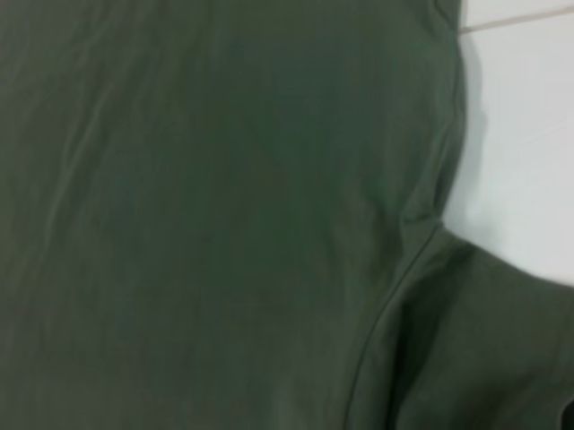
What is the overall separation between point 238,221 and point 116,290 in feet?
0.264

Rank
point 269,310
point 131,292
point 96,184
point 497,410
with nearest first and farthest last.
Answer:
point 497,410 → point 269,310 → point 131,292 → point 96,184

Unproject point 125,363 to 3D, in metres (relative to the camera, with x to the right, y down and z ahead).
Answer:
(-0.086, 0.076, 0.284)

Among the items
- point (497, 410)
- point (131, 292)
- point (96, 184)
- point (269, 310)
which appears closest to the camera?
point (497, 410)

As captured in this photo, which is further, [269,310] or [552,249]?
[269,310]

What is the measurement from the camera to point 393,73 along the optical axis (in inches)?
11.74

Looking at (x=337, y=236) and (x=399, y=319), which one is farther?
(x=337, y=236)

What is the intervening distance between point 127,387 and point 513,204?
0.676ft

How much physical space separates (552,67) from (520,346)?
0.450 feet

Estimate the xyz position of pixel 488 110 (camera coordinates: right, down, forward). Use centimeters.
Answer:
(9.6, -5.2, 26.7)

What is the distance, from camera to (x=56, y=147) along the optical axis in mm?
383

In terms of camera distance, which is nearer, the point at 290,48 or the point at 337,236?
the point at 337,236

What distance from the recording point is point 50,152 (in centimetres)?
38.2

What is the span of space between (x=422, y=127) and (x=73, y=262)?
217mm

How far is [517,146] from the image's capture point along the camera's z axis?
0.253m

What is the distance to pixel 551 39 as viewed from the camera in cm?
27.1

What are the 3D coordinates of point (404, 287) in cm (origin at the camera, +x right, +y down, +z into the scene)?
(4.9, 3.1, 23.7)

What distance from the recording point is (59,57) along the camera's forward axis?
1.409 ft

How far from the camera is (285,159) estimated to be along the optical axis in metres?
0.301

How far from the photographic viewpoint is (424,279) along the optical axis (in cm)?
23.7

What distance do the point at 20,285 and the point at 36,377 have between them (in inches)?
2.51

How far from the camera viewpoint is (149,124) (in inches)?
14.03

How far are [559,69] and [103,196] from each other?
0.265m
